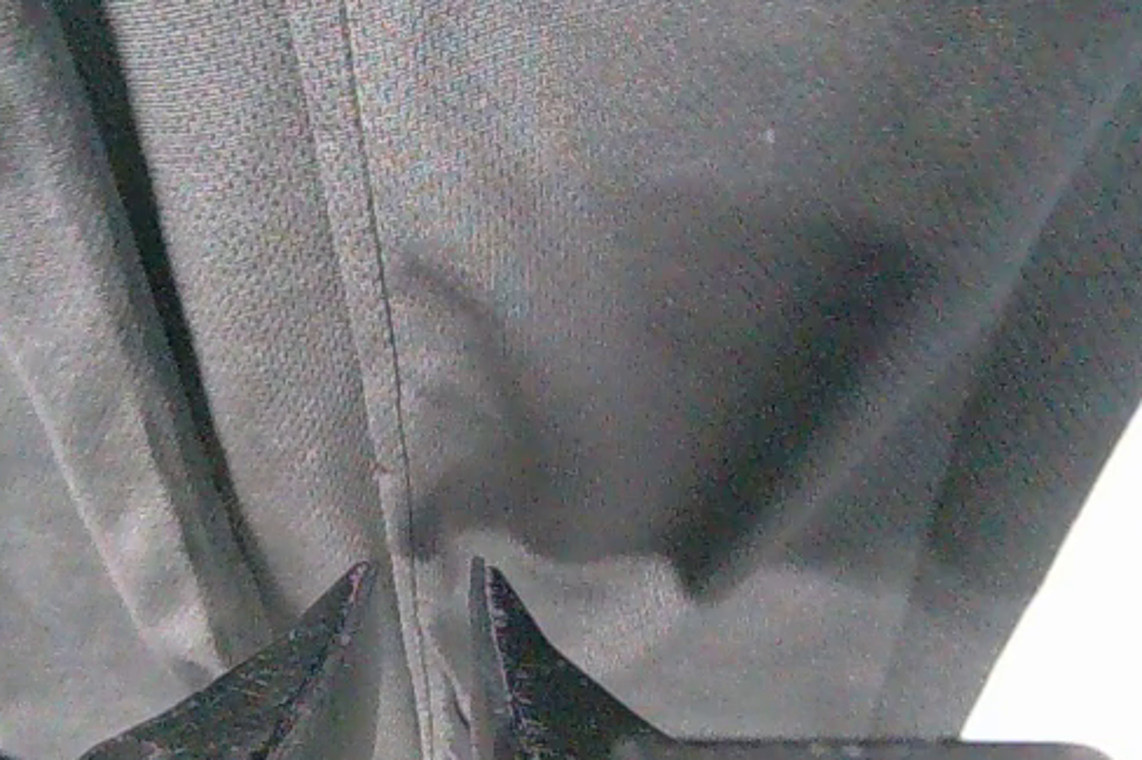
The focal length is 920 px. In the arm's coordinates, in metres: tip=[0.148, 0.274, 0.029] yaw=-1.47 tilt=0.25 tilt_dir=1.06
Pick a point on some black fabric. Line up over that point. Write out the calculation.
Black fabric: pixel (710, 277)
Spot straight below the gripper: (437, 541)
Offset right in the image ~ 0.036 m
Offset up in the image ~ 0.054 m
Image right, in the arm's axes = (cos(yaw), sin(yaw)) = (cos(-1.47), sin(-1.47)) = (0.101, -0.995)
Image up, in the arm's axes = (-sin(yaw), cos(yaw)) = (0.995, 0.101)
Move = offset right * image right + offset up * image up = 0.036 * (0.101, -0.995) + 0.054 * (0.995, 0.101) = (0.057, -0.030) m
Target = tip + move = (0.148, 0.274) + (0.057, -0.030) = (0.205, 0.244) m
Distance to move = sqrt(0.057**2 + (-0.030)**2) = 0.064 m
Lined up before the move (within 0.02 m)? 0.064 >= 0.02, so no
